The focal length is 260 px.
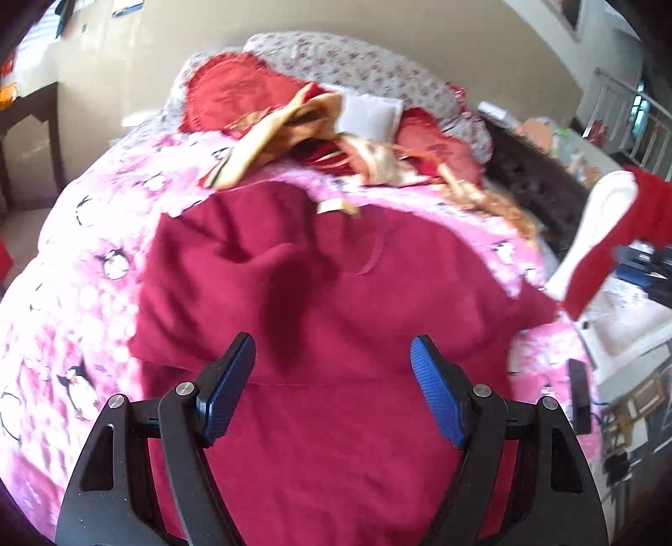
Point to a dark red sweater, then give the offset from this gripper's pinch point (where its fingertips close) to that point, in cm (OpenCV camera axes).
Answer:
(336,336), offset (0.4, 1.8, 8.9)

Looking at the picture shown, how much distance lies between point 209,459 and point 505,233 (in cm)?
71.9

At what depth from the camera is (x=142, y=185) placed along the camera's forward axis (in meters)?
0.264

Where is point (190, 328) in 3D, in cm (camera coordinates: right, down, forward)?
(-10.8, 4.1, 17.3)

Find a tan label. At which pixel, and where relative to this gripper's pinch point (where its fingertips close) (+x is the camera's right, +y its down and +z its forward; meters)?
(332, 207), offset (0.000, -0.114, 0.164)

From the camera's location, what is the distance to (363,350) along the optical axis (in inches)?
8.60

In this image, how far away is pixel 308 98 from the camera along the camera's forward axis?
346 millimetres

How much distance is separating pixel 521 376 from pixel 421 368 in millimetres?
290

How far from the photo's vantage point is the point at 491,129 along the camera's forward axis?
106.7cm

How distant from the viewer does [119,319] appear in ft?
0.579

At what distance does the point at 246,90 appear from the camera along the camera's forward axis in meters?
0.570

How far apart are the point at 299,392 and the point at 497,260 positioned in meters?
0.382

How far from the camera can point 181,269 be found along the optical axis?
19.9 centimetres

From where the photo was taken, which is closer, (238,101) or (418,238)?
(418,238)

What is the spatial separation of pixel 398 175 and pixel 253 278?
13.33 inches

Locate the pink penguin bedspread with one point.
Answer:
(84,336)

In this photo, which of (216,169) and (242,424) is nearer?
(242,424)

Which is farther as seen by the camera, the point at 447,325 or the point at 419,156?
the point at 419,156

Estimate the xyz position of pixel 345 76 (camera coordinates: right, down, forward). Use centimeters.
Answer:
(4.4, -68.9, 70.5)

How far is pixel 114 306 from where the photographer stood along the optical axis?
7.04 inches
